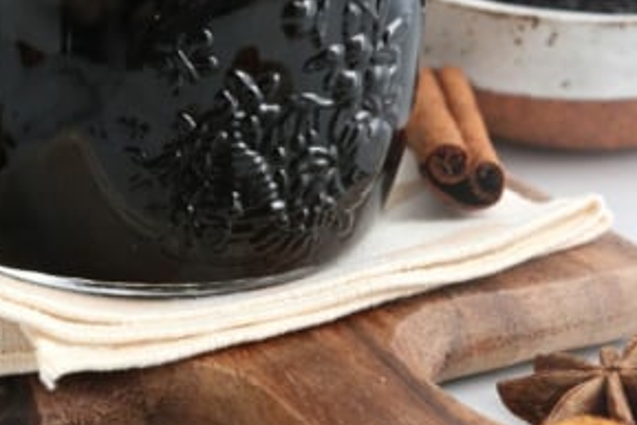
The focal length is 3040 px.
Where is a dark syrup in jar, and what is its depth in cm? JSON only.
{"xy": [155, 91], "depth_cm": 47.3}
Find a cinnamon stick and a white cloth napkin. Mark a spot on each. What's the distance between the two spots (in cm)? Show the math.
Cinnamon stick: at (452, 139), depth ≈ 54.0 cm
White cloth napkin: at (142, 324), depth ≈ 47.5 cm
Difference in the image plane ≈ 6.0 cm
Depth difference = 54.0 - 47.5 = 6.5 cm
Distance = √(difference in the image plane² + depth difference²) = √(6.0² + 6.5²) = 8.8 cm
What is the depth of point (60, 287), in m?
0.488
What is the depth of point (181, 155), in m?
0.477
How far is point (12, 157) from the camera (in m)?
0.483
